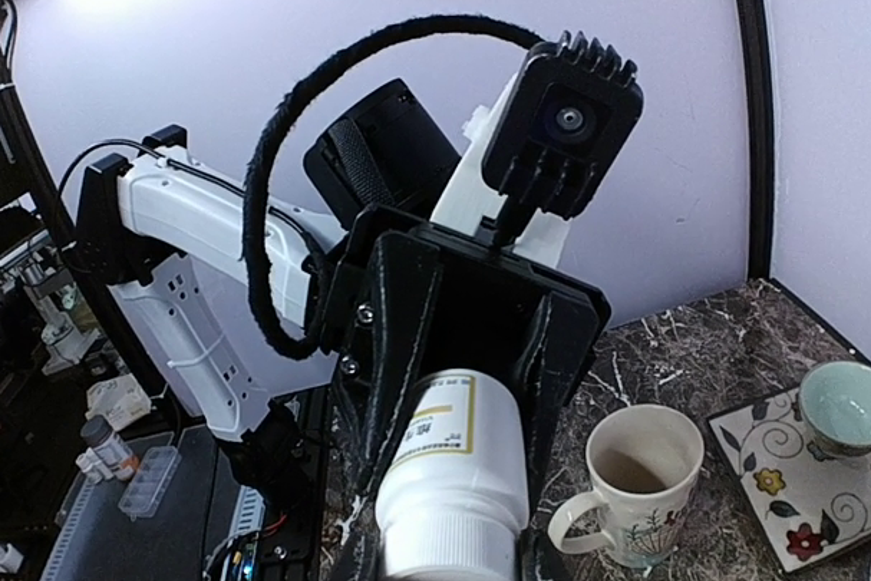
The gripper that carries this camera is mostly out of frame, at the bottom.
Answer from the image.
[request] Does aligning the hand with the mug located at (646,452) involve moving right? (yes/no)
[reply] yes
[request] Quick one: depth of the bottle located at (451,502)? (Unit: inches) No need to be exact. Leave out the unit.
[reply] 3
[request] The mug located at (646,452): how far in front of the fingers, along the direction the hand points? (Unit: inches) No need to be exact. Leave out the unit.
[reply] 9
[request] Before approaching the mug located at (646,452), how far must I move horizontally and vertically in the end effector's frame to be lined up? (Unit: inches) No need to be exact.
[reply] 7 right, then 7 down
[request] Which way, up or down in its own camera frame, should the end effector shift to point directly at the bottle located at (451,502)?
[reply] up
